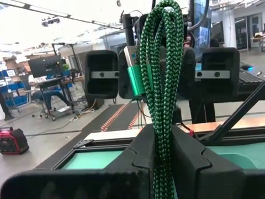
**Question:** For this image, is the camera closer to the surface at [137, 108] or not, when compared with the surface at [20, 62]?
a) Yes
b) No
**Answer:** a)

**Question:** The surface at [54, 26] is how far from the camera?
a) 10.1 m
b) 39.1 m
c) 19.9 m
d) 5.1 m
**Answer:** d)

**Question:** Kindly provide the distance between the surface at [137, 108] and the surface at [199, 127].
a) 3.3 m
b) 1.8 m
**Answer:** a)

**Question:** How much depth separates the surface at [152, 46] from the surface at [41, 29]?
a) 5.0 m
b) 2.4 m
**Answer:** a)

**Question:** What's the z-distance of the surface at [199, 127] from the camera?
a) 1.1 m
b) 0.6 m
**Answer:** b)

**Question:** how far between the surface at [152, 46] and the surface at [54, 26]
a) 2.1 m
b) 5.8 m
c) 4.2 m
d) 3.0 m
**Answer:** b)

